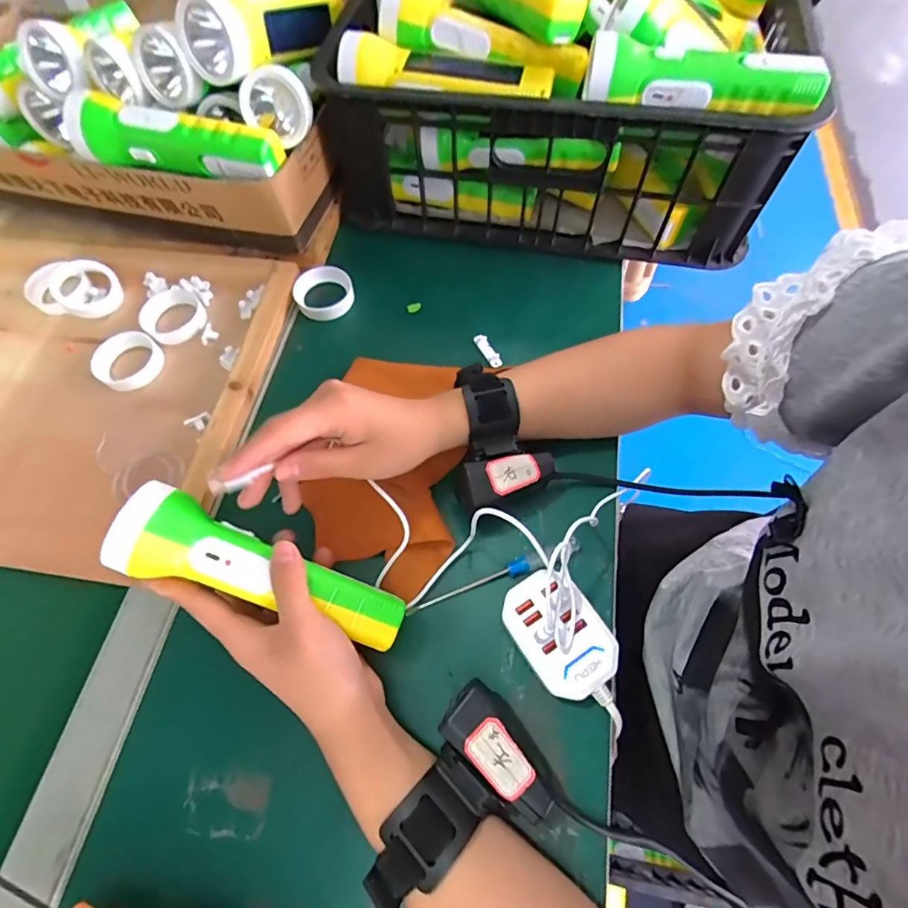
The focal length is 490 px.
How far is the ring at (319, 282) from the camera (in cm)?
45.7
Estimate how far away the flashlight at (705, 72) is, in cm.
35.5
